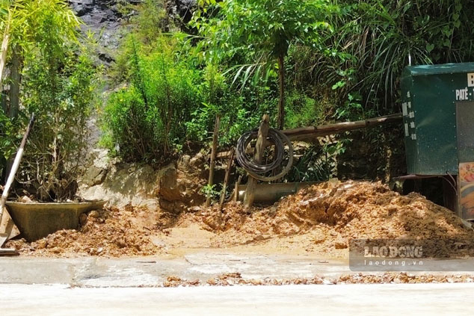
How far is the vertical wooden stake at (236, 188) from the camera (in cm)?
1787.5
